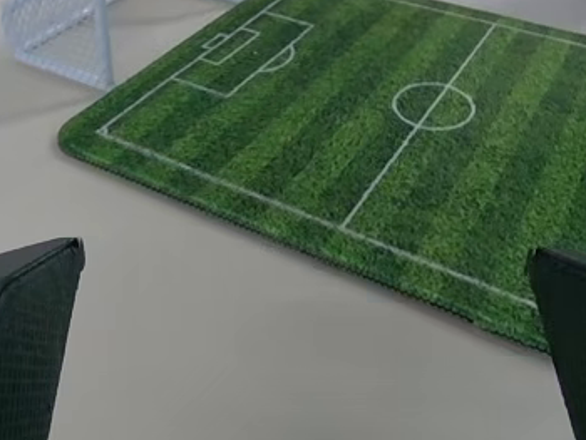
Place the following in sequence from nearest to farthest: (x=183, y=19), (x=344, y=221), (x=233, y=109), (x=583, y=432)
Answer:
(x=583, y=432) < (x=344, y=221) < (x=233, y=109) < (x=183, y=19)

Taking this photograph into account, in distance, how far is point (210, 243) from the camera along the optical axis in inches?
8.43

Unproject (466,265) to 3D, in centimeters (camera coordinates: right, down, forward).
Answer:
(5.3, 1.4, 20.5)

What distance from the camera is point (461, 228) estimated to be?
217 millimetres

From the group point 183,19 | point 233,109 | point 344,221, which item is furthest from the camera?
point 183,19

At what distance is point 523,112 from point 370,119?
62 mm

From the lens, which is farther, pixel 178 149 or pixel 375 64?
pixel 375 64

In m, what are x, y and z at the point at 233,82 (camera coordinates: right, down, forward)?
(-0.026, -0.059, 0.284)

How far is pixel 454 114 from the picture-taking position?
26.7cm

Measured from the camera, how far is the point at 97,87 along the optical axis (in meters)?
0.281

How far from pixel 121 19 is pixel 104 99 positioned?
0.079 m

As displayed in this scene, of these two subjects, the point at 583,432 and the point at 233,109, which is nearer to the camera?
the point at 583,432

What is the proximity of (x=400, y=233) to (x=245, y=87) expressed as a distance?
0.105 metres

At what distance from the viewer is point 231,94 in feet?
0.908

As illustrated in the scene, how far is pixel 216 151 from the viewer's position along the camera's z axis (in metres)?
0.247

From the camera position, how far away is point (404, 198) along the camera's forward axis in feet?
0.749

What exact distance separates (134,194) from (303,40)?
127 mm

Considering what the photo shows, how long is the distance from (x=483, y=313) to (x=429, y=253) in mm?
27

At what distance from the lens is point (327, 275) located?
20.3cm

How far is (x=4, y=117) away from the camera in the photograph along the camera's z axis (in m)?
0.263

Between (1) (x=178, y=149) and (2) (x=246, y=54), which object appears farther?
(2) (x=246, y=54)

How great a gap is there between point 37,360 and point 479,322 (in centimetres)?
13.7

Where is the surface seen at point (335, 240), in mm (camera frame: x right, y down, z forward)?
(13, 6, 212)
